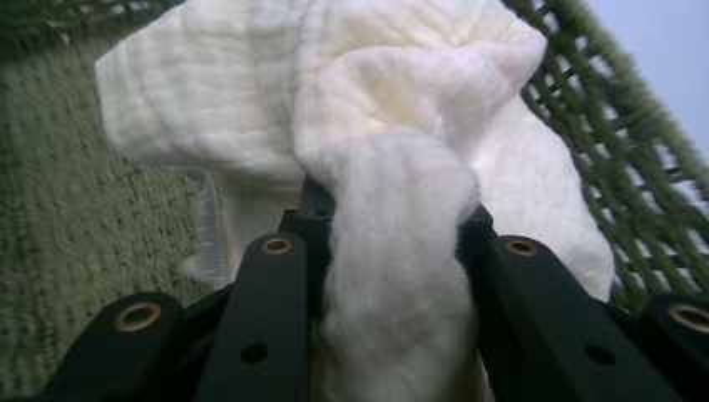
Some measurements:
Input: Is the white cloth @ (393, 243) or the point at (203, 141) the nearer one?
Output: The white cloth @ (393, 243)
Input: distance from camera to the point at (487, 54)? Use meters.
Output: 0.104 m
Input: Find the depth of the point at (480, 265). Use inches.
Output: 3.2 in
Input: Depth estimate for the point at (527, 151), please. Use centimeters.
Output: 12.4 cm
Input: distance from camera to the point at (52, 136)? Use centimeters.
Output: 21.6 cm
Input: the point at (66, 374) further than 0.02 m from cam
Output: Yes
